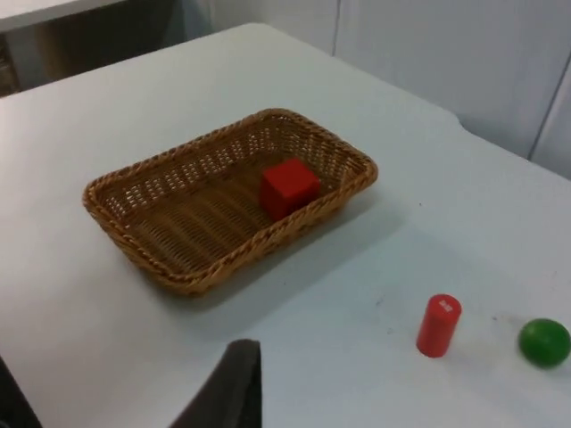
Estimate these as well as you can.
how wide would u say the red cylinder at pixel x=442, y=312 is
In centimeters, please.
Around 2.7 centimeters

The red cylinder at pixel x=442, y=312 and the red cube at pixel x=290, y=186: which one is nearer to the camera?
The red cylinder

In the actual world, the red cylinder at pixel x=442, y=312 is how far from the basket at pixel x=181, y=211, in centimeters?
Around 32.1 centimeters

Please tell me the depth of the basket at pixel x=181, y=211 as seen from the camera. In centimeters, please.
Around 64.0 centimeters

